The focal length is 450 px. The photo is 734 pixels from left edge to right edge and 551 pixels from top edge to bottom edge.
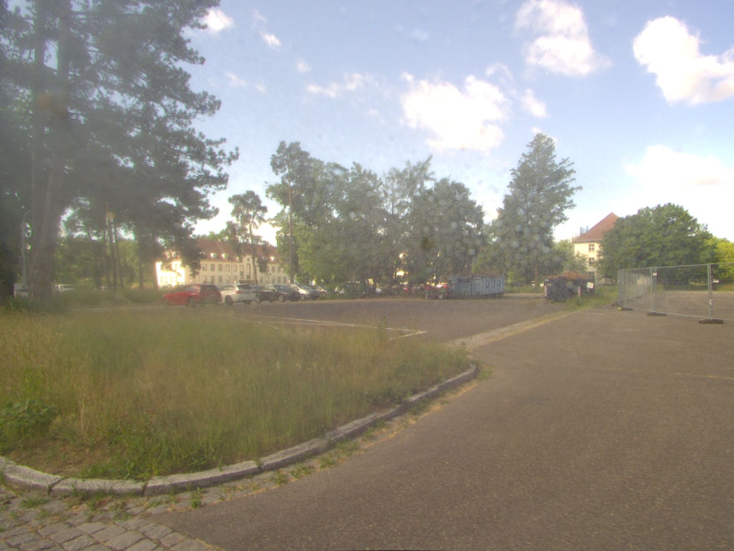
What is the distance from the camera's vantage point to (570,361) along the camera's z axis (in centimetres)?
843

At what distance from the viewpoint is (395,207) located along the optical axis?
1311 inches

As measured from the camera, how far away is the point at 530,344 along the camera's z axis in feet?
35.5

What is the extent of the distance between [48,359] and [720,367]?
408 inches

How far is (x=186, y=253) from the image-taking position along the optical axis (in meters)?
49.7

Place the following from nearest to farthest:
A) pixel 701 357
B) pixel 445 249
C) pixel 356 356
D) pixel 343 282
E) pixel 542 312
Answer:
pixel 356 356
pixel 701 357
pixel 542 312
pixel 445 249
pixel 343 282

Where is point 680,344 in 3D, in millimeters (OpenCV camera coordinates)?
(7525, 1587, 10420)

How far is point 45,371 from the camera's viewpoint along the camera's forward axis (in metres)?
5.32

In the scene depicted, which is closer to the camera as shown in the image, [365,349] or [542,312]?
[365,349]

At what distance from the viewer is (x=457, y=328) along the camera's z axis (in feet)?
47.0

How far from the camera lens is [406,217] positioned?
3247 centimetres

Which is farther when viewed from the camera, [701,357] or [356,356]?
[701,357]

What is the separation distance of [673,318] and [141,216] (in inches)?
1039

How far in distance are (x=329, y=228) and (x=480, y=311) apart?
17.0 m

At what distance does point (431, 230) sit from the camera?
36015 mm

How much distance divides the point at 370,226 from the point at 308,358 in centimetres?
3092

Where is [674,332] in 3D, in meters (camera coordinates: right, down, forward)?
(9.08, 1.60, 12.81)

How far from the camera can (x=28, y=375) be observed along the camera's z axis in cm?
513

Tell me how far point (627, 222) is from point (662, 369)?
7062 cm

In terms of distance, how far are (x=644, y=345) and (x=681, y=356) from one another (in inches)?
62.6

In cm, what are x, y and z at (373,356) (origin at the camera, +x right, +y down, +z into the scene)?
(12, 125, 721)

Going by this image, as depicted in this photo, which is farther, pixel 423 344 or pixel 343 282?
pixel 343 282

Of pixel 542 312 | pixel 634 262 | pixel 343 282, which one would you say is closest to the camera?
pixel 542 312
